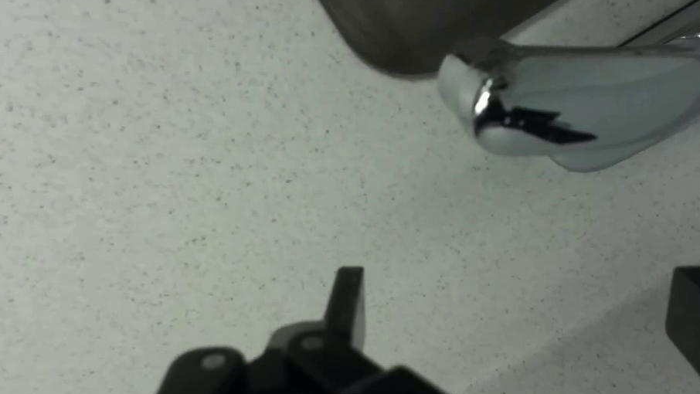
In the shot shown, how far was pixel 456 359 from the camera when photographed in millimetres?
368

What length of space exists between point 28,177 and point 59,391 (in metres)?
0.14

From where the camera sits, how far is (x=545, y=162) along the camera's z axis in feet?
1.00

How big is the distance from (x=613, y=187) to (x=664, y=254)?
2.86 inches

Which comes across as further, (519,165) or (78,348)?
(78,348)

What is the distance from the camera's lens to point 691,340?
0.14 metres

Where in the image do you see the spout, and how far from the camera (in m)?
(610, 89), 0.136 m

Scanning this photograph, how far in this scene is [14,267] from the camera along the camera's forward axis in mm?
295

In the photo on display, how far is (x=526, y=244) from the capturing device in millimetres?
329

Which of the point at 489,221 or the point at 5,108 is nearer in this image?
the point at 5,108

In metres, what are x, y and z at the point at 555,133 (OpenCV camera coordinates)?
(0.050, -0.016, 0.134)

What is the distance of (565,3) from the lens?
0.866ft

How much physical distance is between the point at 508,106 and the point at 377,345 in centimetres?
25.4

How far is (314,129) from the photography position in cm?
27.9

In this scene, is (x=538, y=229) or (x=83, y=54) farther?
(x=538, y=229)

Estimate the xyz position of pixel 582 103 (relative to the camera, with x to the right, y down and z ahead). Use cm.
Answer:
(5.6, -2.3, 13.4)

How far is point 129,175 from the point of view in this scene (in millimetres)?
280

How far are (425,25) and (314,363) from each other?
8.13 inches
